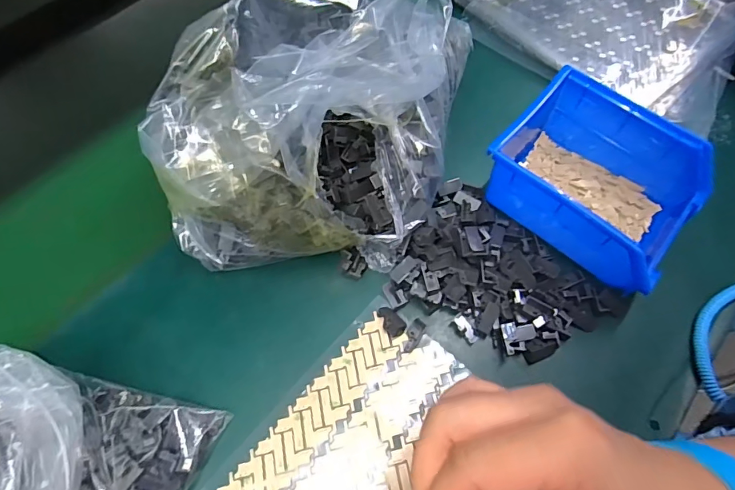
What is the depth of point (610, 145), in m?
0.300
